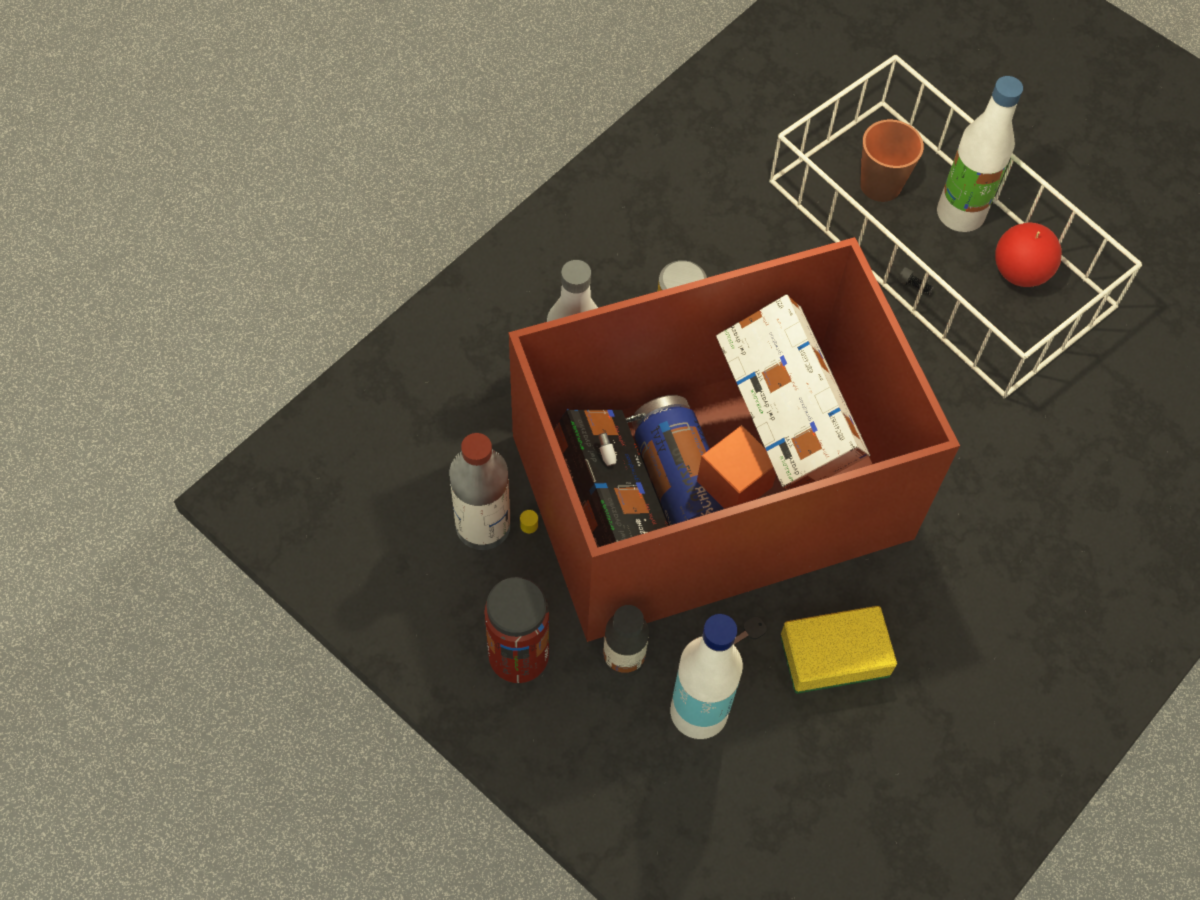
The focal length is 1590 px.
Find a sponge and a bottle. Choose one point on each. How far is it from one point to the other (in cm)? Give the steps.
Sponge: pixel (837, 649), depth ≈ 164.8 cm
Bottle: pixel (707, 680), depth ≈ 150.3 cm
Offset in the image plane ≈ 14.5 cm
Depth offset = 164.8 − 150.3 = 14.5 cm
Total distance = √(offset in the image plane² + depth offset²) = √(14.5² + 14.5²) = 20.5 cm
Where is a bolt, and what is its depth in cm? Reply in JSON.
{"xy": [913, 280], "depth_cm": 189.5}
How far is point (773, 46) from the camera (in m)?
2.08
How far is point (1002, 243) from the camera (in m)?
1.88
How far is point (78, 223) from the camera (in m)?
2.99
